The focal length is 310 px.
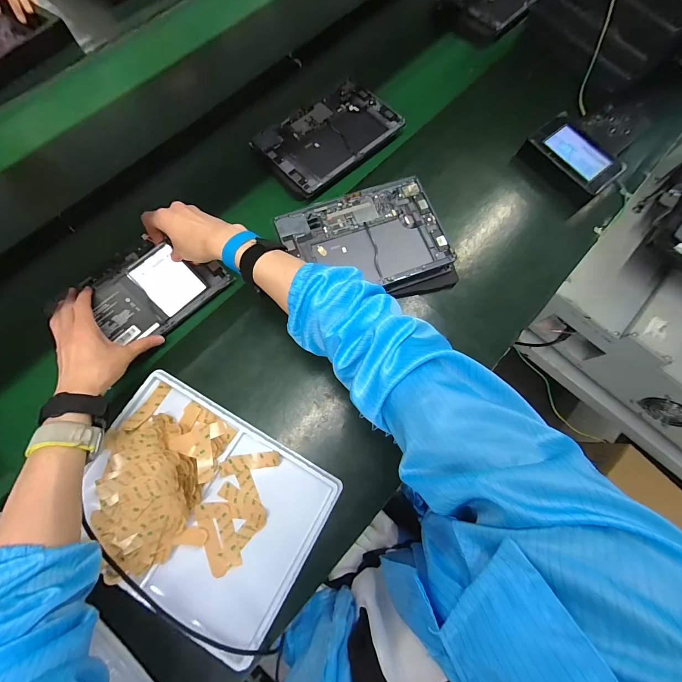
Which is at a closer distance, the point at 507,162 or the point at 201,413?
the point at 201,413

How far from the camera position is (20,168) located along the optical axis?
746 mm

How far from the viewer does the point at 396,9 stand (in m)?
0.73

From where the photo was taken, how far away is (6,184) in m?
0.73

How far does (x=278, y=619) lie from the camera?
39.2 centimetres

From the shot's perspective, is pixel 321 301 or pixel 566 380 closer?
pixel 321 301

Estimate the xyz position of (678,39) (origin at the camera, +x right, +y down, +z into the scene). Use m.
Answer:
(0.720, -0.644, 0.672)

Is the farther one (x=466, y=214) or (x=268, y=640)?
(x=466, y=214)

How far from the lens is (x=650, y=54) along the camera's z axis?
630 millimetres

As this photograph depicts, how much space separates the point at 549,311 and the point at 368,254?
0.42 metres

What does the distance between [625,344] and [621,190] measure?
0.31m

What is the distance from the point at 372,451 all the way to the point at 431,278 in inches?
11.73

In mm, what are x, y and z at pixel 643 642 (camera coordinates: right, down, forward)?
(146, 146, 149)

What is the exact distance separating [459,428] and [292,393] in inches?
11.45

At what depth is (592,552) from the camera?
0.18 metres

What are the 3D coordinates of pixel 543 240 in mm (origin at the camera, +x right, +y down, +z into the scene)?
(369, -184, 569)

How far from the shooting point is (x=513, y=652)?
160mm

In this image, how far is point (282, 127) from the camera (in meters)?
0.59

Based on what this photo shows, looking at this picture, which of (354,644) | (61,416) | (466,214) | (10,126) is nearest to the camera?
(354,644)

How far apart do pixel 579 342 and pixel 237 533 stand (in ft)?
2.37

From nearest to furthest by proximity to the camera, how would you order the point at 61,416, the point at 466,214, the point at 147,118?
the point at 61,416
the point at 466,214
the point at 147,118

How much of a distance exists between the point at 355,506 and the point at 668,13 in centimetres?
99.6

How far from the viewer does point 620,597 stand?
0.16m
